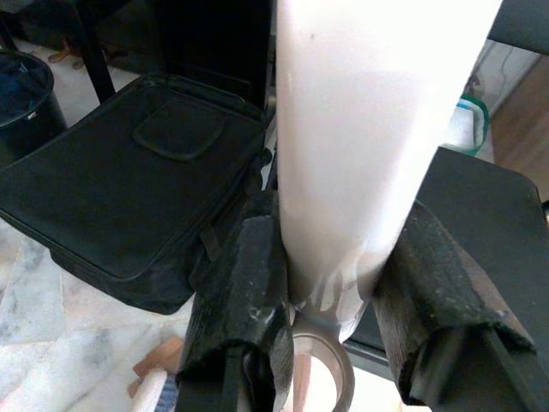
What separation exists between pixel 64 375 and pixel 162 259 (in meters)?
0.356

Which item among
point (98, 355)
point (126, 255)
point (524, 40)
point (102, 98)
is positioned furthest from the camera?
point (102, 98)

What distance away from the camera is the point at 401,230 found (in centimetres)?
6.9

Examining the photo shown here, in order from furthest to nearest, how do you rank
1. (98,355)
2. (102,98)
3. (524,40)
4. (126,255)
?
(102,98) → (98,355) → (126,255) → (524,40)

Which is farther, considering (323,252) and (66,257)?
(66,257)

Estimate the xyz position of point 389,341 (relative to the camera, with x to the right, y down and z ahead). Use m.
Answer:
(0.022, 0.028, 0.069)

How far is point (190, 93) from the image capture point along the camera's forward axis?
87.1 centimetres

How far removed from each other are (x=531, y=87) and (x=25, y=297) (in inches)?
58.47

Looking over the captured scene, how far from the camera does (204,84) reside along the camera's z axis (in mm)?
873

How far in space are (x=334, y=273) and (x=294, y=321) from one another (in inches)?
0.85

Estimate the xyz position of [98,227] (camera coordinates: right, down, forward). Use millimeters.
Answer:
(-314, 44, 608)

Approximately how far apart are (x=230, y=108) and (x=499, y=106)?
0.733 metres

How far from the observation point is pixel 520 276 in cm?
46.3

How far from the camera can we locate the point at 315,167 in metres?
0.055

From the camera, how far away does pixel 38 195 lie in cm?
63.0

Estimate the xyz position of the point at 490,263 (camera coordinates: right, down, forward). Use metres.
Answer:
(0.289, 0.083, 0.468)

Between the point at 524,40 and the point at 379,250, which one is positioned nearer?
the point at 379,250

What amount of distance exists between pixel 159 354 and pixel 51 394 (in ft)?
0.685

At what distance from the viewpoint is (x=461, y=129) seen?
907 mm

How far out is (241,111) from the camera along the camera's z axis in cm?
84.3

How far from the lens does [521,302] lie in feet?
1.443
